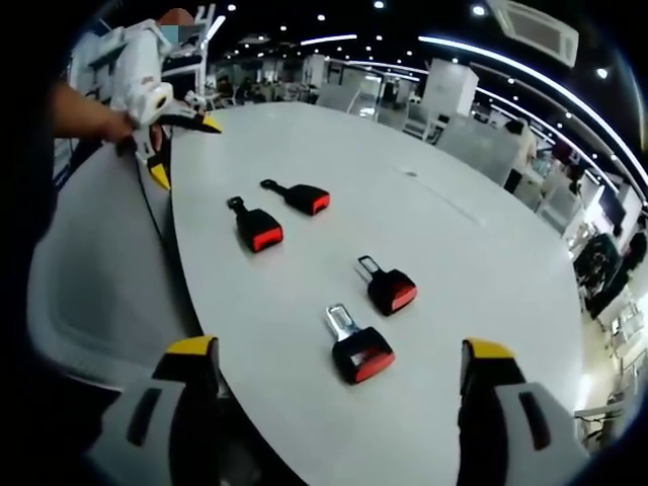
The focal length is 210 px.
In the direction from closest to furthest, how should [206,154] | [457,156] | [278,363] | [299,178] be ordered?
[278,363] < [299,178] < [206,154] < [457,156]

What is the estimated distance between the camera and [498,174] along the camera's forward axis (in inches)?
30.87

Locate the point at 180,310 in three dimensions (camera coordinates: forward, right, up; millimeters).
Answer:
(209, -186, -77)

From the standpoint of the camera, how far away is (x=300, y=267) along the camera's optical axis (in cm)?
28.0

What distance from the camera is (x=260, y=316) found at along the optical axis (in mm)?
221

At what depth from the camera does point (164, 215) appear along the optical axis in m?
0.318

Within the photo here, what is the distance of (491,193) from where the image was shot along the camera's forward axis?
2.169 feet

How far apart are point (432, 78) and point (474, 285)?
217.18 inches

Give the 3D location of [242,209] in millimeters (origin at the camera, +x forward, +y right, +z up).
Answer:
(345, -153, 68)

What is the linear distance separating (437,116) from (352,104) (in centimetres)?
367.5

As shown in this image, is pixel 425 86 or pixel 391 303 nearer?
pixel 391 303

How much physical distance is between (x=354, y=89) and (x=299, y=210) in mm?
1633

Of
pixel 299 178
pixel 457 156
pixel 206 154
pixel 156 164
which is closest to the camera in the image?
pixel 156 164

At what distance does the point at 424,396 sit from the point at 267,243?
274 mm

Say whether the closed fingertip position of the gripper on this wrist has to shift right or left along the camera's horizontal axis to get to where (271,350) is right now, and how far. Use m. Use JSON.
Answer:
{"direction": "left", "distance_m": 0.064}

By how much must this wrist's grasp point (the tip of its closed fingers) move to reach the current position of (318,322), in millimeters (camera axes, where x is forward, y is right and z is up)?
(101, -18, -20)

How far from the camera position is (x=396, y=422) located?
15.1 centimetres

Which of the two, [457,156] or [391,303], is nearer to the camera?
[391,303]

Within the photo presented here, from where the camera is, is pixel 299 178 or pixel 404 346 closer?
pixel 404 346

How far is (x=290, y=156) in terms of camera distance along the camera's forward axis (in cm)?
55.3

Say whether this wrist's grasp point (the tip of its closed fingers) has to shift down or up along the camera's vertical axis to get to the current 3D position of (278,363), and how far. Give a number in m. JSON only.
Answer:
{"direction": "down", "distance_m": 0.053}

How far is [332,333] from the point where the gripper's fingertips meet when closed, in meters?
0.099

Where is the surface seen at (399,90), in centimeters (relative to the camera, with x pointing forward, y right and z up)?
(394.9, 164.6, 380.2)

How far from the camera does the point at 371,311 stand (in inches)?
9.68

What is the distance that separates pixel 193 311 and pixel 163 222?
8.31 inches

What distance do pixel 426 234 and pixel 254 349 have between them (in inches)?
13.49

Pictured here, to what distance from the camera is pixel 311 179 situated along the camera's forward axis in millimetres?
461
